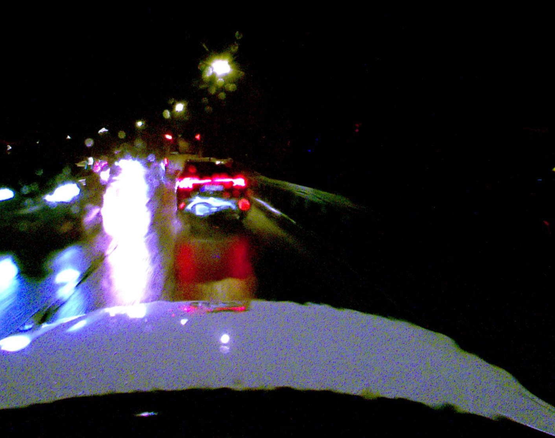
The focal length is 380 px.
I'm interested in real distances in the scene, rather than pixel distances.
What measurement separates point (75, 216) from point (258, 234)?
176 inches

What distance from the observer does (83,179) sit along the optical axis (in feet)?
28.3

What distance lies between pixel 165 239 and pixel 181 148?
17.6 m

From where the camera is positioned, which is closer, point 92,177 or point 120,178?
point 92,177

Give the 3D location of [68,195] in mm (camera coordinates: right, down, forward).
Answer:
(-4930, -484, 8452)

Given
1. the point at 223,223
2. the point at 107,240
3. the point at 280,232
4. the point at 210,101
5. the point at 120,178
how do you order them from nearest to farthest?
1. the point at 107,240
2. the point at 280,232
3. the point at 223,223
4. the point at 120,178
5. the point at 210,101

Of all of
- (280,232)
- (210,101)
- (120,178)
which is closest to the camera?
(280,232)

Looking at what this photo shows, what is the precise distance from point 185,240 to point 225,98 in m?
32.3

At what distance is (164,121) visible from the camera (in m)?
56.0

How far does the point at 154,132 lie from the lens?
55.0 metres

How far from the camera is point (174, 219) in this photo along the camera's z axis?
8.09 meters

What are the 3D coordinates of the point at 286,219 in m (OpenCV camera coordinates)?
(0.21, -0.01, 9.61)

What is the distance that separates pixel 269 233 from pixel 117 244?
283 centimetres

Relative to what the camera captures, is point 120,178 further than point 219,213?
Yes

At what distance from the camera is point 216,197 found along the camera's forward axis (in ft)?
27.1

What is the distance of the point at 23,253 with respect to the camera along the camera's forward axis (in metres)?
7.90

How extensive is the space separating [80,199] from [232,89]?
30.8 m

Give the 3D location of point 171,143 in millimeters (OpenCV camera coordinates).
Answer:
(-6764, -4700, 23553)

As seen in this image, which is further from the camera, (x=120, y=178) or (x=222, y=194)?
(x=120, y=178)

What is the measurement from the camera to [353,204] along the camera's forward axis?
280 inches

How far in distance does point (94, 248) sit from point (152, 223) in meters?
2.31

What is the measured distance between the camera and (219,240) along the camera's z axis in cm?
825

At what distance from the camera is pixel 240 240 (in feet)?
24.6
